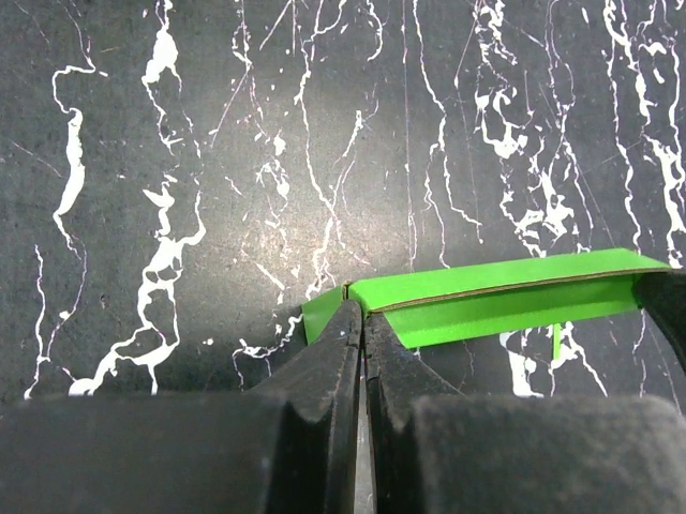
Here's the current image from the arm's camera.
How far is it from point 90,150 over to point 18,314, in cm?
7.7 centimetres
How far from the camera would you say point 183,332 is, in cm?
21.5 centimetres
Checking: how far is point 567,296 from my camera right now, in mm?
175 millimetres
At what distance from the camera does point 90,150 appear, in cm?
21.5 centimetres
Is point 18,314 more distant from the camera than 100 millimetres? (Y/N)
Y
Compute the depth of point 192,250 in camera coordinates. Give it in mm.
220 millimetres
